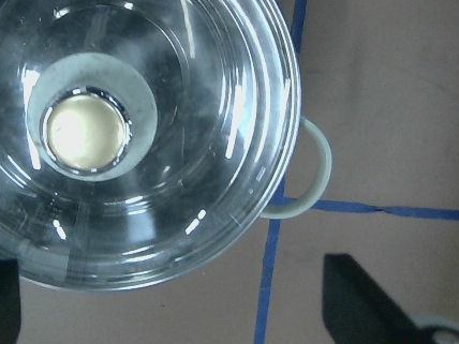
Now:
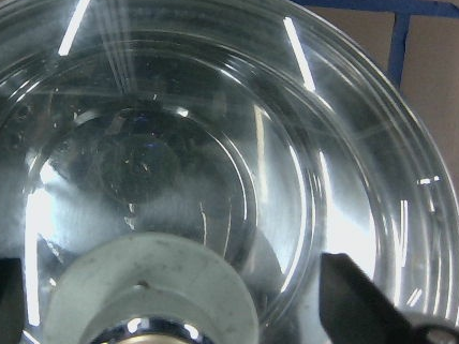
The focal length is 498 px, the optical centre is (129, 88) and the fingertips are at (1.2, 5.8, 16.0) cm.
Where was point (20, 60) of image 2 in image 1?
out of view
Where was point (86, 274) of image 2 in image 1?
[50, 77]
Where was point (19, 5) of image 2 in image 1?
out of view
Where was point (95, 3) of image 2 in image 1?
out of view
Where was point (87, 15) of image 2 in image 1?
out of view
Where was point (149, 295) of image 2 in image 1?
[87, 81]
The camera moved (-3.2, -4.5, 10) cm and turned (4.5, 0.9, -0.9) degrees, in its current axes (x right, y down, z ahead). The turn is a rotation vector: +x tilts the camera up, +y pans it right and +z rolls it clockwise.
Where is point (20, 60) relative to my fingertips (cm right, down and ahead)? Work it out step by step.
Same point in image 1: out of view, so can't triangulate
Depth by eye ≈ 20.3 cm
Right of the camera = (x - centre x) · depth / focal length = (20 - 129) · 20.3 / 498 = -4.4 cm
Down from the camera = (y - centre y) · depth / focal length = (60 - 88) · 20.3 / 498 = -1.1 cm
Offset = (right, down, depth) - fingertips = (-4.4, -1.1, 20.3) - (1.2, 5.8, 16.0) = (-5.6, -6.9, 4.3) cm
If I closed now, would that point be between the fingertips? no
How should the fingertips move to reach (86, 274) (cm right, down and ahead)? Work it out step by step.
Same point in image 1: (50, 77)
Lens distortion: small
With the camera's turn undone = (50, 77) rotated by (-4.5, -0.9, 0.9) degrees = (42, 115)
Shift in y = 115 - 274 = -159 px
Pixels from centre = 115 - 88 = 27 px
Depth = (focal length · move down - pixels from centre · move ahead) / shift = (498 · (-4.5) - 27 · 10) / (-159) = (-2241 - 270) / (-159) = -2511 / (-159) = 15.8 cm
Right of the camera = (x - centre x) · depth / focal length = (86 - 129) · 15.8 / 498 = -1.4 cm
Down from the camera = (y - centre y) · depth / focal length = (274 - 88) · 15.8 / 498 = 5.9 cm
Offset = (right, down, depth) - fingertips = (-1.4, 5.9, 15.8) - (1.2, 5.8, 16.0) = (-2.6, 0.1, -0.2) cm
If I closed now, would that point be between the fingertips? maybe
